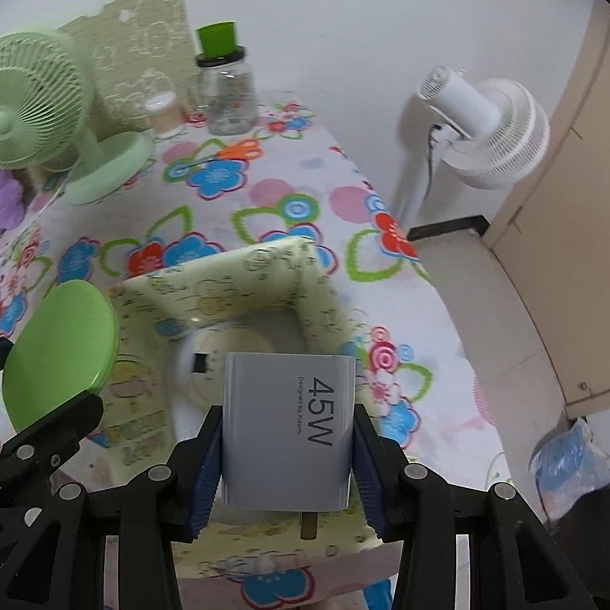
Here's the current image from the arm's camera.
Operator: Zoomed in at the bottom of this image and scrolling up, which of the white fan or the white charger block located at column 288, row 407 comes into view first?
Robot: the white charger block
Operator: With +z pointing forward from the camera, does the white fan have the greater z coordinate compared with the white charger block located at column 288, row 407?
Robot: yes
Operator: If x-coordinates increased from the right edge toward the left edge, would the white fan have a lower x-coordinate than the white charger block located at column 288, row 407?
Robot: yes
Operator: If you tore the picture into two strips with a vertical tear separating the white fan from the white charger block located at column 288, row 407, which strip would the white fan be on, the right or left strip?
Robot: right
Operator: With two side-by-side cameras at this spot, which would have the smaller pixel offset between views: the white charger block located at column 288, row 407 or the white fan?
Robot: the white fan
